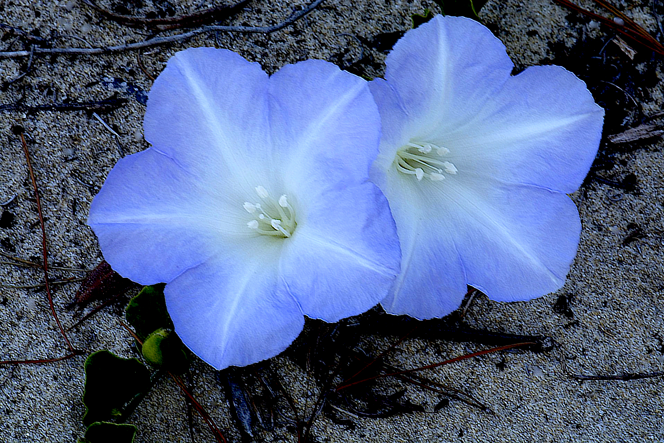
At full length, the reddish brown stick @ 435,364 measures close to 4.0 centimetres.
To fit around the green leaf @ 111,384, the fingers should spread 1.0 centimetres.
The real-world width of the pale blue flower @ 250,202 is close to 4.5 centimetres.
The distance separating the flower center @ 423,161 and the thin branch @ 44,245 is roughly 7.6 centimetres.
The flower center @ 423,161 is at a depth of 13.2 centimetres.
